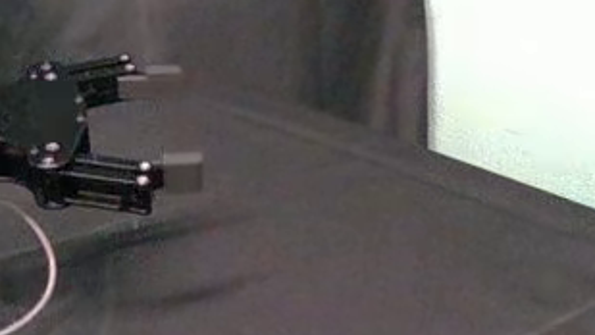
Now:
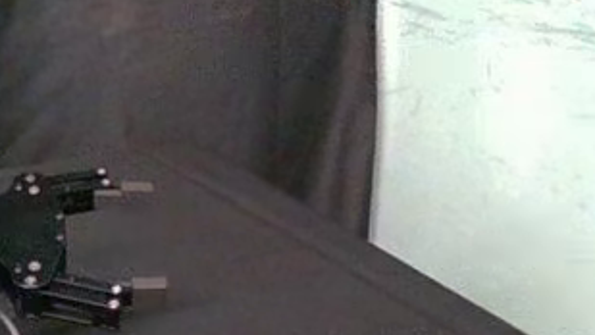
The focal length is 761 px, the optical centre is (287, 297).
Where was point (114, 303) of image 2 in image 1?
[143, 179]
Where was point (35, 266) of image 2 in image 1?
[53, 147]
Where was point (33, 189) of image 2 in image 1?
[49, 76]
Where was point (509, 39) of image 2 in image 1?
out of view
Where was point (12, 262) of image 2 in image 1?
[28, 145]
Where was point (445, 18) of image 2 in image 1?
out of view
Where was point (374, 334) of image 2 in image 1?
[442, 229]
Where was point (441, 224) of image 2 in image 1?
[507, 147]
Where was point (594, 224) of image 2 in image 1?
out of view
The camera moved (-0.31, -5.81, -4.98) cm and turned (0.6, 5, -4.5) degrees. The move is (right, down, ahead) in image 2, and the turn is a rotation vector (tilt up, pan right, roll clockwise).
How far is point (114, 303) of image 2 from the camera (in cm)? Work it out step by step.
In image 1: (143, 179)
Lens distortion: small
Without the rotation = (143, 179) rotated by (-0.6, -5, 4.5) degrees = (83, 171)
Shift in y = 171 - 303 = -132 px
Pixels from centre = 171 - 297 = -126 px
Depth = (focal length * move down - pixels from centre * move ahead) / shift = (761 * (-5.81) - (-126) * (-4.98)) / (-132) = (-4421.41 - 627.48) / (-132) = -5048.89 / (-132) = 38.2 cm
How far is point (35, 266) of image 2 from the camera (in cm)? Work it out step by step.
In image 1: (53, 147)
Lens distortion: small
Without the rotation = (53, 147) rotated by (-0.6, -5, 4.5) degrees = (-8, 130)
Shift in y = 130 - 266 = -136 px
Pixels from centre = 130 - 297 = -167 px
Depth = (focal length * move down - pixels from centre * move ahead) / shift = (761 * (-5.81) - (-167) * (-4.98)) / (-136) = (-4421.41 - 831.66) / (-136) = -5253.07 / (-136) = 38.6 cm
